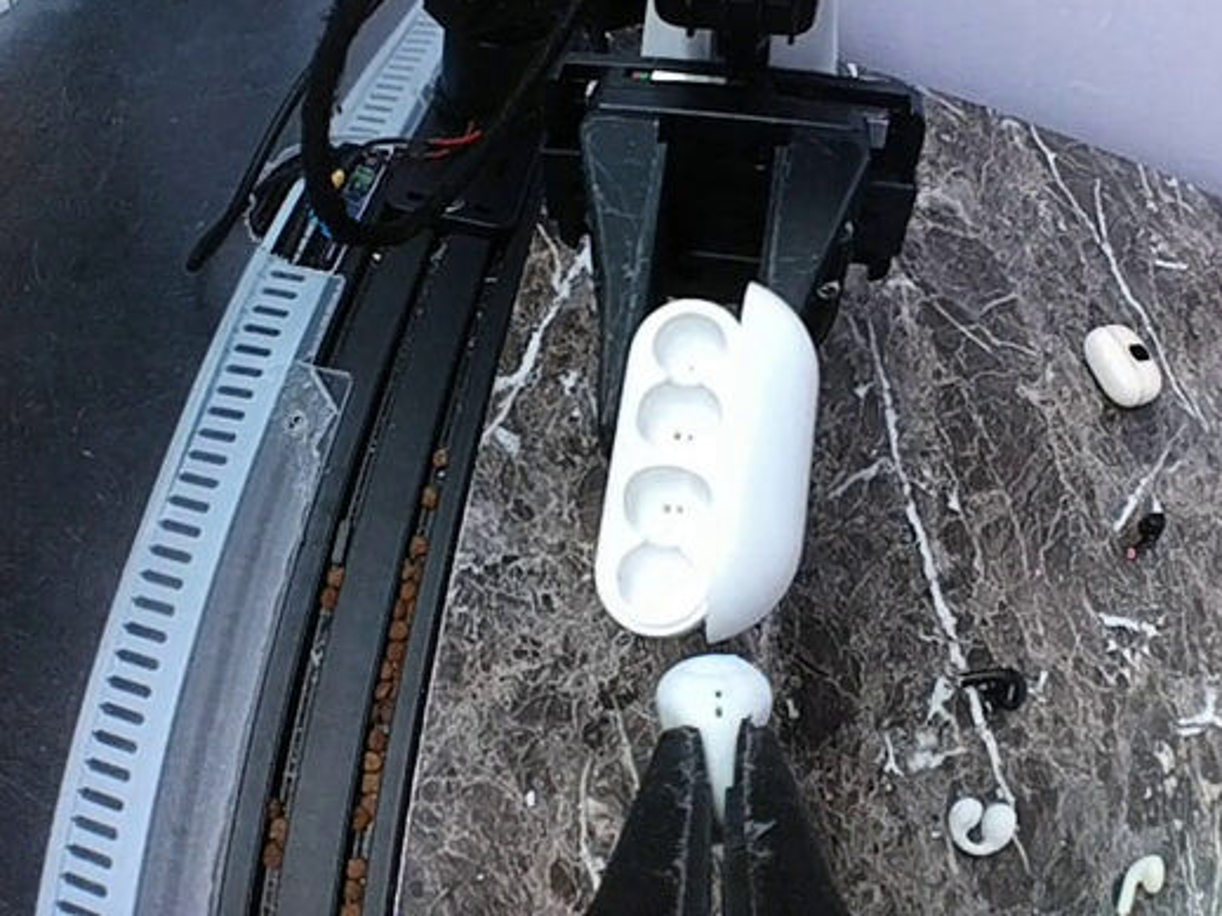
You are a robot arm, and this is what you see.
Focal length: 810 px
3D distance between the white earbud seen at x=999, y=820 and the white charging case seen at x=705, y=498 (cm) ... 23
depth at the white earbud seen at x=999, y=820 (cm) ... 27
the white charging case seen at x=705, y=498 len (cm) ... 6
